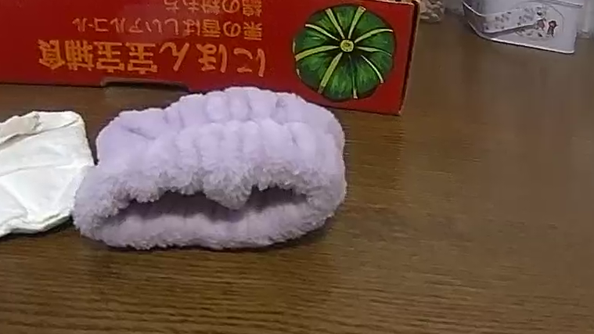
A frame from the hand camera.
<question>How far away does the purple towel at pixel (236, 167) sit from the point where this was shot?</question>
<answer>19.1 cm</answer>
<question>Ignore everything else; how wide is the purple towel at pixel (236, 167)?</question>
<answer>5.9 cm</answer>
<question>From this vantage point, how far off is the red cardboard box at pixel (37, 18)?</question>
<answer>34.1 cm</answer>
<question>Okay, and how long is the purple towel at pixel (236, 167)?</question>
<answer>8.9 cm</answer>
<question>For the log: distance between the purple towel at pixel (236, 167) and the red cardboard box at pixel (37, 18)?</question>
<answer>23.1 cm</answer>
